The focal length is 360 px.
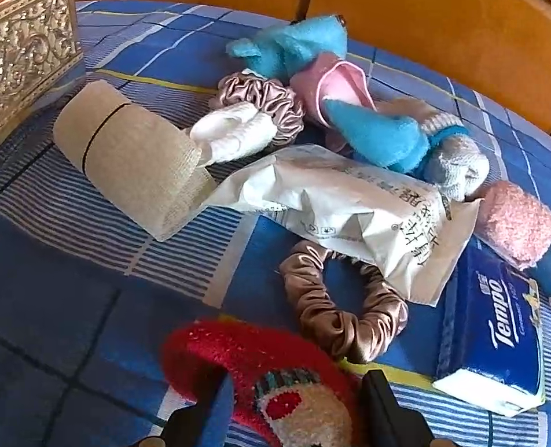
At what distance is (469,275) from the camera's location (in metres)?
0.148

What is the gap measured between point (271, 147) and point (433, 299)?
0.376 ft

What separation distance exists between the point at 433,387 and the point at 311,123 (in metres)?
0.164

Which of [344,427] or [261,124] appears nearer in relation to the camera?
[344,427]

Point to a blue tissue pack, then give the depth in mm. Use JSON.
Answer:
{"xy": [495, 332], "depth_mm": 125}

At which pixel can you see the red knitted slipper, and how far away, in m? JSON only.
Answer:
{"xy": [304, 413], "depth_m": 0.086}

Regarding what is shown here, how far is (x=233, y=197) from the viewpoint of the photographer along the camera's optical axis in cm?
15.4

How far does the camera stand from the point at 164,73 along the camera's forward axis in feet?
0.832

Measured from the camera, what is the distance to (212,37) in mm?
312

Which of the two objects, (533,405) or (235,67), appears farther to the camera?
(235,67)

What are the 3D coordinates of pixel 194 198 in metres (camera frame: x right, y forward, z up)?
(-0.035, 0.154, 0.012)

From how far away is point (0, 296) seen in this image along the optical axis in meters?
0.118

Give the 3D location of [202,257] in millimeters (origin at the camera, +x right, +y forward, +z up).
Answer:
(-32, 155, -15)

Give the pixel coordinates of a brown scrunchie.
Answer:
(345,309)

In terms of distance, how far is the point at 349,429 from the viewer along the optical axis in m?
0.084

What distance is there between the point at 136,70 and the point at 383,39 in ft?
1.003

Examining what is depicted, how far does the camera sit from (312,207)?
0.141 meters

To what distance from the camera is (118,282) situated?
0.138 metres

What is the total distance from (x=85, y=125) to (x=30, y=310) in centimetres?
9.5

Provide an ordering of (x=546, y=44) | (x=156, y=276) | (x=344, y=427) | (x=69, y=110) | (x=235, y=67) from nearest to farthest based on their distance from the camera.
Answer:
(x=344, y=427) < (x=156, y=276) < (x=69, y=110) < (x=235, y=67) < (x=546, y=44)
